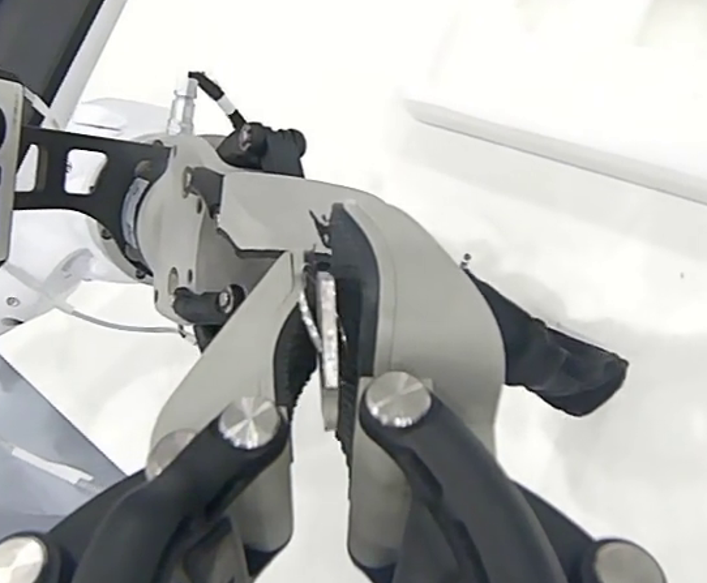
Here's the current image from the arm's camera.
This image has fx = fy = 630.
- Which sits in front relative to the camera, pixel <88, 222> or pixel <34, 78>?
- Pixel <88, 222>.
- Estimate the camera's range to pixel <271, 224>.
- 17.1 centimeters.
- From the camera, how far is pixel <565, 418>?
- 39.7 centimeters.
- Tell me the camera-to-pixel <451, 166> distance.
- 45.9 centimeters.
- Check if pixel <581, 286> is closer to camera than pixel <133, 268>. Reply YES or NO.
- NO.
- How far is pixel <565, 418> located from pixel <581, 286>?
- 8.5 centimeters.
